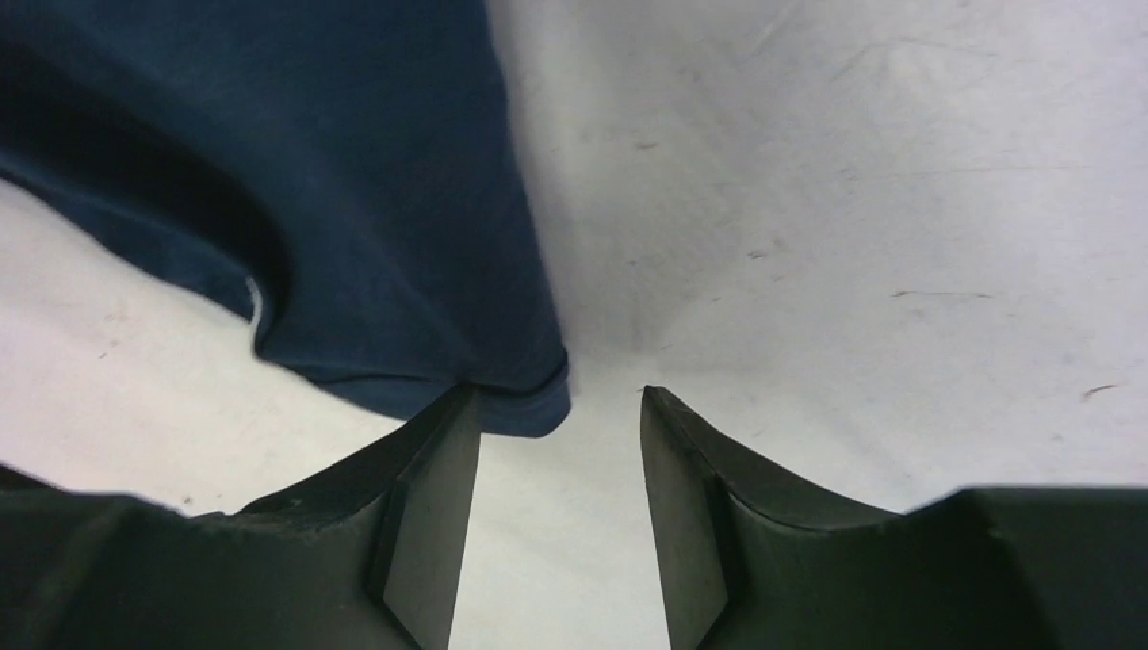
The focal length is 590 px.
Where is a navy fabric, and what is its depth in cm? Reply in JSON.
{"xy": [264, 141], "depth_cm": 11.8}
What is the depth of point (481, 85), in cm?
11.1
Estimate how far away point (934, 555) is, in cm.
3.6
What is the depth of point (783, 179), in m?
0.12
